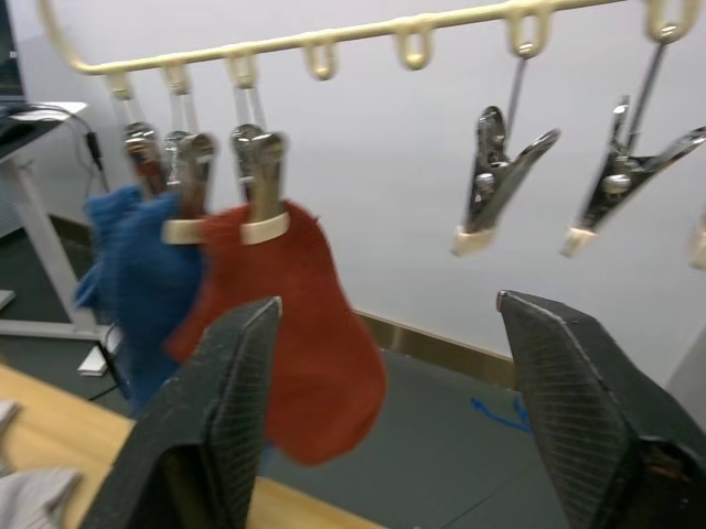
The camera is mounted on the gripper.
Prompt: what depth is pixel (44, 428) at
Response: The estimated depth of pixel (44, 428) from the camera is 30.6 cm.

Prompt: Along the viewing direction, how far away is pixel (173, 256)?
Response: Looking through the camera, pixel (173, 256) is about 19.7 cm away.

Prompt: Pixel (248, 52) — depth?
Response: The camera is separated from pixel (248, 52) by 20.3 cm.

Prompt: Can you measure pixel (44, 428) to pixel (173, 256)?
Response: Straight-line distance, pixel (44, 428) to pixel (173, 256): 21.6 cm.

